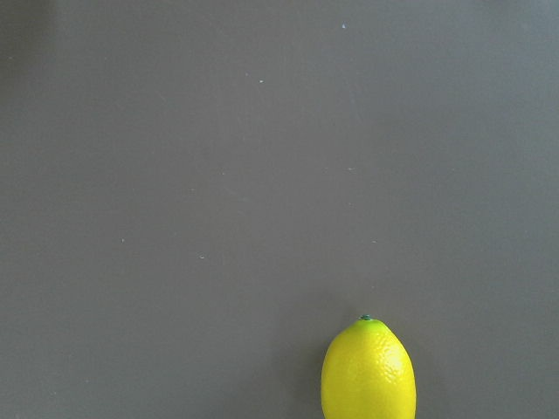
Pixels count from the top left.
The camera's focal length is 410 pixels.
Operator: Compute the depth of the point at 320,119 in camera coordinates. Reply in plain English.
Robot: 0.305 meters, roughly.
Operator: Work out how far the point at 502,26 is from the point at 320,119. Reply in plain English.
Robot: It comes to 0.160 meters.
Operator: Please estimate how far the point at 246,383 lies from the point at 74,398. Reply in plain English.
Robot: Roughly 0.127 meters in a straight line.
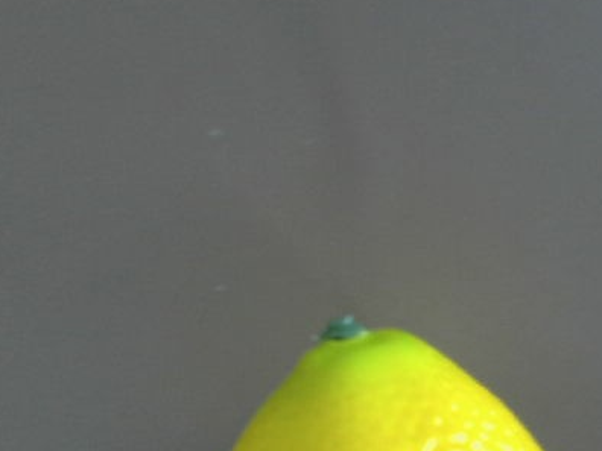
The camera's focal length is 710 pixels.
Operator: Compute the depth of the point at 134,28 in camera coordinates. Reply in plain English.
Robot: 0.169 meters, roughly.
Operator: Work out how far the point at 426,397 is from the point at 563,59. Reply in plain English.
Robot: It comes to 0.097 meters.
Operator: Please estimate how far the point at 201,123 lies from the point at 256,312. Reply in plain English.
Robot: Roughly 0.048 meters in a straight line.
